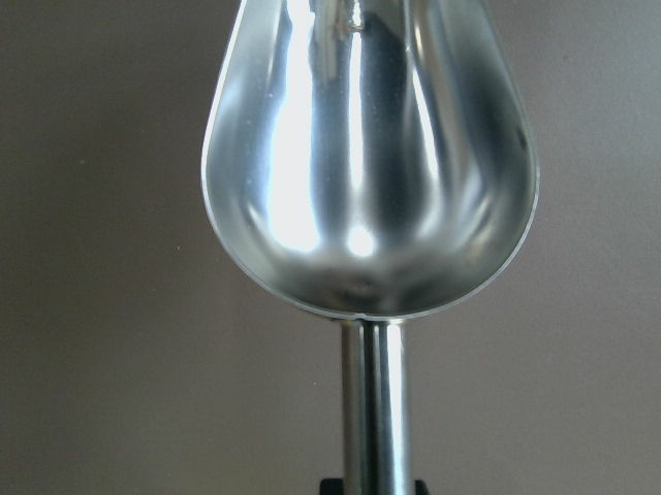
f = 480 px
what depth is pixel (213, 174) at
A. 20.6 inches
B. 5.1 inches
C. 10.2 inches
B.
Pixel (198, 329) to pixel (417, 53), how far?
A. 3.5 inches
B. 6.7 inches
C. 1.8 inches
B.
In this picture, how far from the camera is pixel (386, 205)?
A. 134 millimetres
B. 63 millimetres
A.
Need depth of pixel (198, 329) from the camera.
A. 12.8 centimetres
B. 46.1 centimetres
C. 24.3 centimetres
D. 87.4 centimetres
C.
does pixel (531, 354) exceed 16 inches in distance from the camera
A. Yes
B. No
B.
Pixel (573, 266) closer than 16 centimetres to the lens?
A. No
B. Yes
A.
